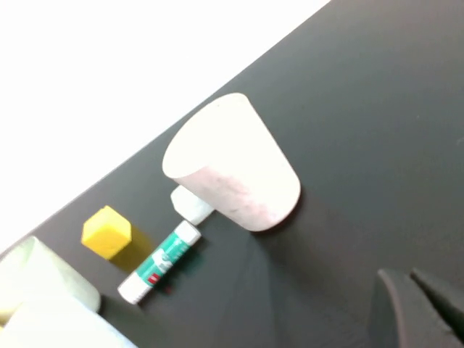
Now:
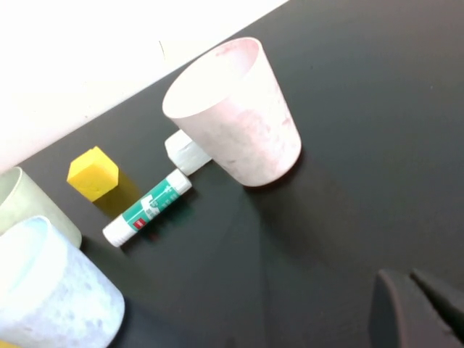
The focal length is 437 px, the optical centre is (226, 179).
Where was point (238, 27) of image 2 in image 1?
[231, 76]
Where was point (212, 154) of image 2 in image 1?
[214, 205]
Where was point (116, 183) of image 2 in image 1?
[129, 239]
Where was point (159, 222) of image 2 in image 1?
[172, 274]
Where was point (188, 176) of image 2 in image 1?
[196, 226]
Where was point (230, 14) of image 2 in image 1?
[222, 64]
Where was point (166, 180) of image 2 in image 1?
[174, 232]
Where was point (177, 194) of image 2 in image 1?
[187, 246]
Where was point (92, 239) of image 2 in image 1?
[110, 297]
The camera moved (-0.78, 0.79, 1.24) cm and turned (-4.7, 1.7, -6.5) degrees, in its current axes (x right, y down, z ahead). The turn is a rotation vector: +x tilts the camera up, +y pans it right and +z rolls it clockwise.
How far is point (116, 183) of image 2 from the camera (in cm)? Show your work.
In image 1: (129, 239)
Lens distortion: small
Without the rotation = (129, 239) rotated by (4.7, -1.7, 6.5) degrees = (112, 191)
Shift in y = 191 − 183 = 8 px, too small to triangulate
Estimated depth ≈ 42.1 cm
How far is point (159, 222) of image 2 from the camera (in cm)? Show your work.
In image 1: (172, 274)
Lens distortion: small
Without the rotation = (172, 274) rotated by (4.7, -1.7, 6.5) degrees = (151, 230)
Shift in x = 151 − 159 = -8 px, too small to triangulate
Estimated depth ≈ 33.0 cm
